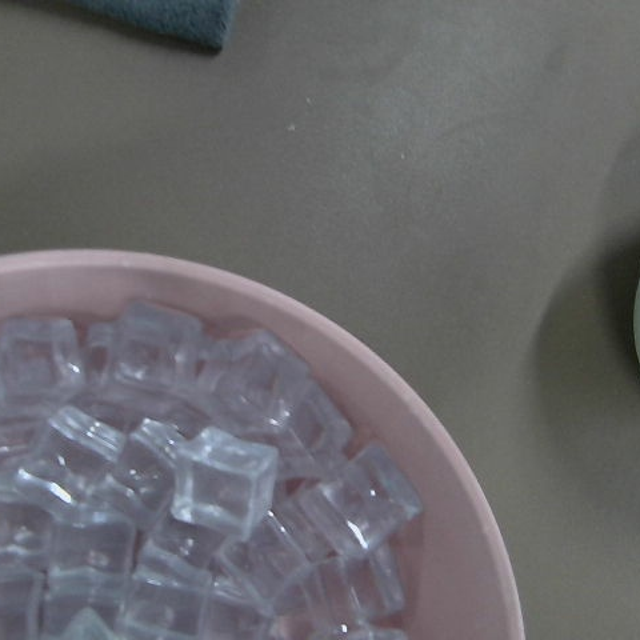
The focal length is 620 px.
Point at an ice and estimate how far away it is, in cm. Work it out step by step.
Position in the image: (226, 472)
Edge pixels: (177, 467), (271, 497)
Span in pixels = sqrt((271 - 177)**2 + (497 - 467)**2) = 99 px
Actual span ~ 2.7 cm
Depth = focal length * actual span / span in pixels = 620 * 2.7 / 99 = 16.9 cm
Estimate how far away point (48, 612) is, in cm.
17.6
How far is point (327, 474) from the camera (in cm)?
16.8
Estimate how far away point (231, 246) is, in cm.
24.0
